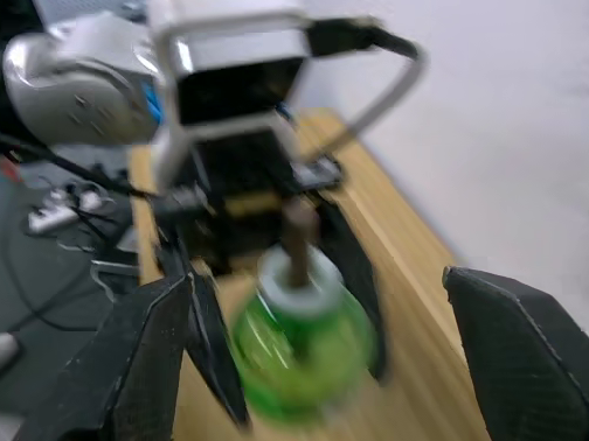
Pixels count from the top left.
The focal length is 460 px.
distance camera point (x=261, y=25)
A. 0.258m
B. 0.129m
B

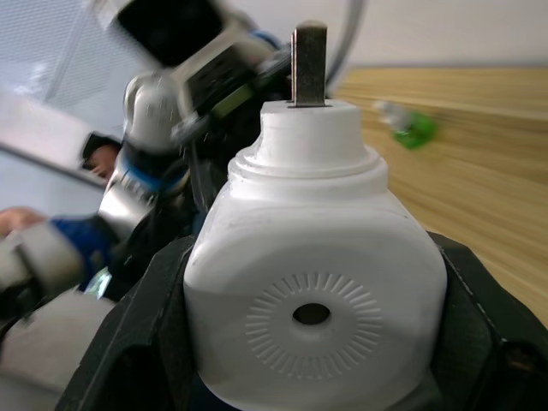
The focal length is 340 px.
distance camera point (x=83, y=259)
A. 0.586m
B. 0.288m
B

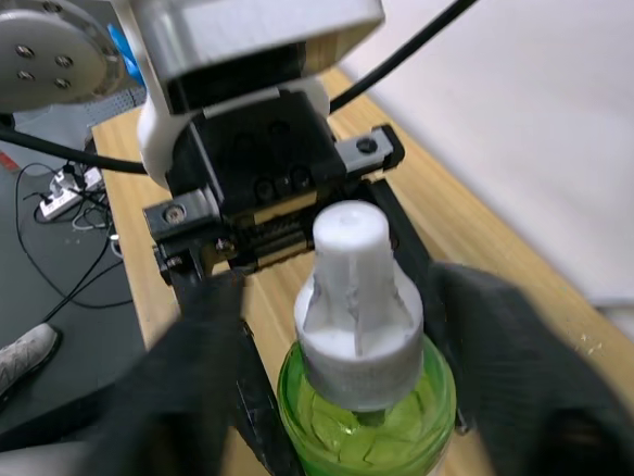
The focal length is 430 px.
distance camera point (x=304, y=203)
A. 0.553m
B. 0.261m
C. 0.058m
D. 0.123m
D

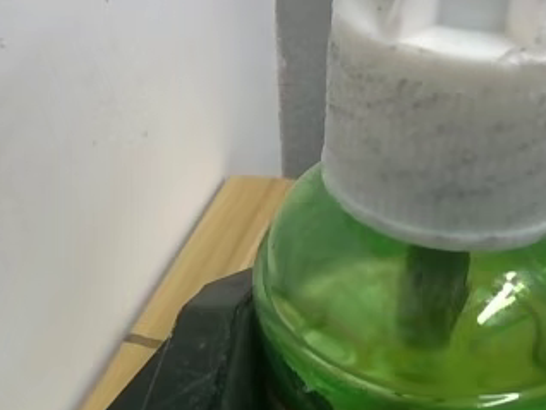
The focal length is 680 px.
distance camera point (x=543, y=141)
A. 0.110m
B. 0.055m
B

